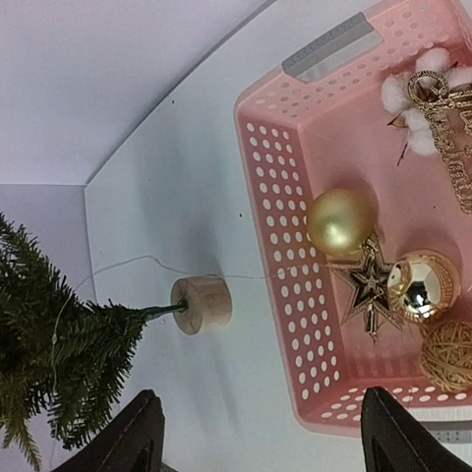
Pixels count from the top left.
### Say someone nudges the shiny gold ball near (x=340, y=216) straight away from the middle of the picture. Would it slide left or right?
1. left
2. right
2

### Cropping away the half of the image without the shiny gold ball near (x=340, y=216), which half would be kept, right or left?
1. left
2. right
2

